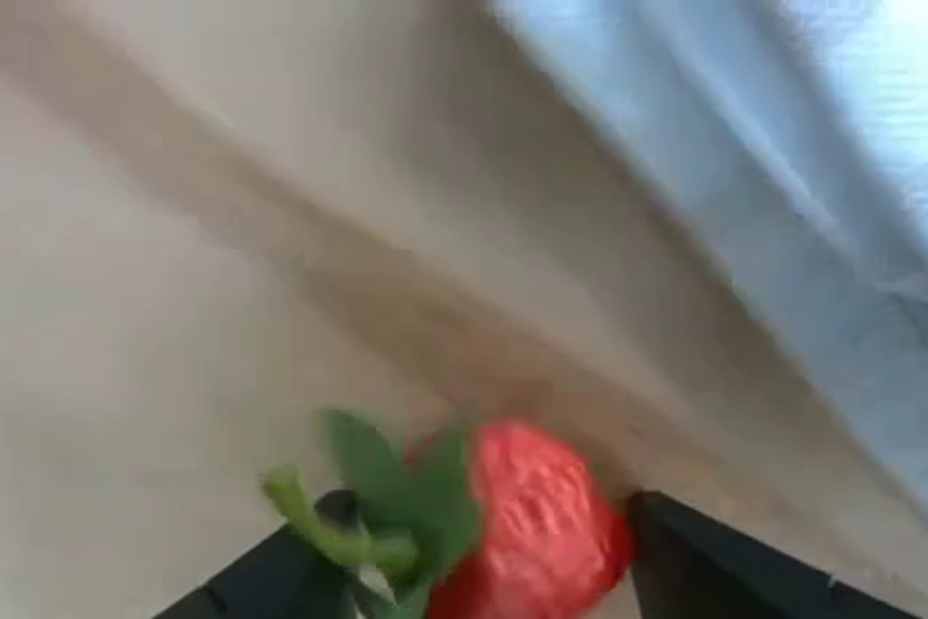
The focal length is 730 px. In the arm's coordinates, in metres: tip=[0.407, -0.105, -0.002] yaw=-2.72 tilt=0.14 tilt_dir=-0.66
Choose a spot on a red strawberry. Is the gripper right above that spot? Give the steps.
Red strawberry: at (501, 546)
Where the gripper would land: (512, 521)
Offset right in the picture ≈ -0.002 m
Offset up in the picture ≈ 0.001 m
Picture right, in the arm's axes = (cos(yaw), sin(yaw)) = (cos(-2.72), sin(-2.72)) = (-0.912, -0.409)
Picture up, in the arm's axes = (-sin(yaw), cos(yaw)) = (0.409, -0.912)
Move = offset right × picture right + offset up × picture up = -0.002 × (-0.912, -0.409) + 0.001 × (0.409, -0.912) = (0.002, 0.000) m
Goal = tip + move = (0.407, -0.105) + (0.002, 0.000) = (0.409, -0.105) m
Length of the move = √(0.002² + 0.000²) = 0.002 m
Lined up (within 0.02 m)? 0.002 < 0.02, so yes
